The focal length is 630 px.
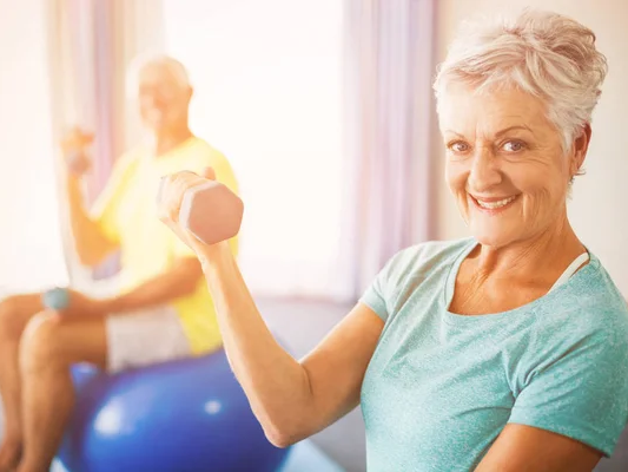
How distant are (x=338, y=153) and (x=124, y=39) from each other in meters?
0.69

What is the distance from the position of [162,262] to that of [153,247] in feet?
0.14

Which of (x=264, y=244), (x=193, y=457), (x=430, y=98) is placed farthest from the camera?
(x=264, y=244)

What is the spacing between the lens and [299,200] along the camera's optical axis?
2.06 metres

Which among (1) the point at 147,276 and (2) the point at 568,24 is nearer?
(2) the point at 568,24

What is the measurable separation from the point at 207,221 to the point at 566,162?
1.46 ft

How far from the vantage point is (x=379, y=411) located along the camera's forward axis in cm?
85

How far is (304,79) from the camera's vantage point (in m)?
1.93

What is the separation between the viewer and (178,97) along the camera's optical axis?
139 cm

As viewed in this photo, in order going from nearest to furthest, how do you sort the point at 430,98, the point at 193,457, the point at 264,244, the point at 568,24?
the point at 568,24 → the point at 193,457 → the point at 430,98 → the point at 264,244

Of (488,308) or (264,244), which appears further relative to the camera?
(264,244)

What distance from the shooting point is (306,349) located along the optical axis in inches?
64.8

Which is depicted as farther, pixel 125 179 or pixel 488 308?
pixel 125 179

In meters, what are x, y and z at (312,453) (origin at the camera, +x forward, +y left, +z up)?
(1.53, 0.00, -0.53)

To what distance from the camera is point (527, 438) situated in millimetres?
673

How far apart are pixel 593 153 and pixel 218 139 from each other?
1308mm

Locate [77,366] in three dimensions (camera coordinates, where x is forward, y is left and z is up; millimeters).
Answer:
(1350, 509, -280)

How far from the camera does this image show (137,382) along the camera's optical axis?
1.31 m

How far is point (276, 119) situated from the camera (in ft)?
6.85

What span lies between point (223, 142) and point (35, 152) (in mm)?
667

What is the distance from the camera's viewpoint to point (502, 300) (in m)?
0.81

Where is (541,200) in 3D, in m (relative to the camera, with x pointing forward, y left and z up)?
(0.77, -0.28, 0.04)

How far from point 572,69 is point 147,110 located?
94 centimetres
